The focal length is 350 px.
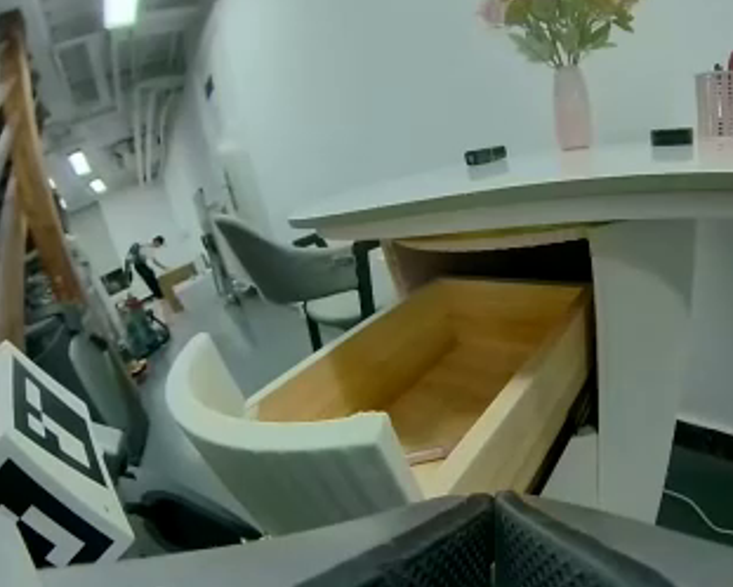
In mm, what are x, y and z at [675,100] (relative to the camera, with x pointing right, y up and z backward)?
(531, 381, -449)

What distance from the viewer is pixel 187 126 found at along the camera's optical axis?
375.3cm

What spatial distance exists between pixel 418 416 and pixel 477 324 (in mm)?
137

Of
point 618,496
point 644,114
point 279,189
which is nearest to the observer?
point 618,496

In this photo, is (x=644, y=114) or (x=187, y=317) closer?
(x=644, y=114)

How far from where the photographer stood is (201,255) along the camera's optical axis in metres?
4.821

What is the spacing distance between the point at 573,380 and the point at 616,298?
3.40 inches

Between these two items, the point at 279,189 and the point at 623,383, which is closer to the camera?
the point at 623,383

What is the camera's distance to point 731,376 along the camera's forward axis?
0.482m

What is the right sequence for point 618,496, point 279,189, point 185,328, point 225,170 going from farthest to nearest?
point 185,328 → point 225,170 → point 279,189 → point 618,496

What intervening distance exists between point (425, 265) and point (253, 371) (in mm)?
1815

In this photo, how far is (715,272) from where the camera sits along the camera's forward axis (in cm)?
47.0

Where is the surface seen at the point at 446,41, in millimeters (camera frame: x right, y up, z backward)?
(171, 686, -853)

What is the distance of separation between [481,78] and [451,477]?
0.936 m

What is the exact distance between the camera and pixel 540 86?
0.681 meters

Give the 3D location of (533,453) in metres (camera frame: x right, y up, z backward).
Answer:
(0.121, -0.124, -0.235)

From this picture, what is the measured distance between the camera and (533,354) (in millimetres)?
247

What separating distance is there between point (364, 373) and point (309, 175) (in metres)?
1.558

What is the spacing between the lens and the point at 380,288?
110.1 centimetres

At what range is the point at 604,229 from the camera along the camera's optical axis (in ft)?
0.773

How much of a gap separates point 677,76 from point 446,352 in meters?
0.654

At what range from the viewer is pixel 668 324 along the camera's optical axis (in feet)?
0.908

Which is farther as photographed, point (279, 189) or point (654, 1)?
point (279, 189)
